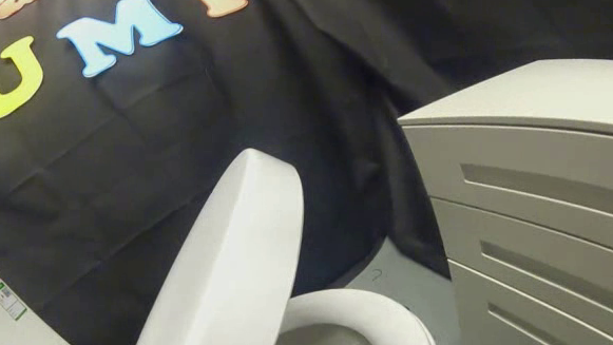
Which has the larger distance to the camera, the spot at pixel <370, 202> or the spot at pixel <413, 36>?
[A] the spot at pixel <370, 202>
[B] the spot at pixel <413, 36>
[A] the spot at pixel <370, 202>
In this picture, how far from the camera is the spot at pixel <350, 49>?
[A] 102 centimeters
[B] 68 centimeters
[A] 102 centimeters
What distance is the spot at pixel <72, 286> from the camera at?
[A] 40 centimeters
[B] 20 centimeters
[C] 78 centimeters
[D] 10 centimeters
[C] 78 centimeters
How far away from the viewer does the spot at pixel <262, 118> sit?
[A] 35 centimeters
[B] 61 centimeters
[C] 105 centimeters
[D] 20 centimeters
[C] 105 centimeters
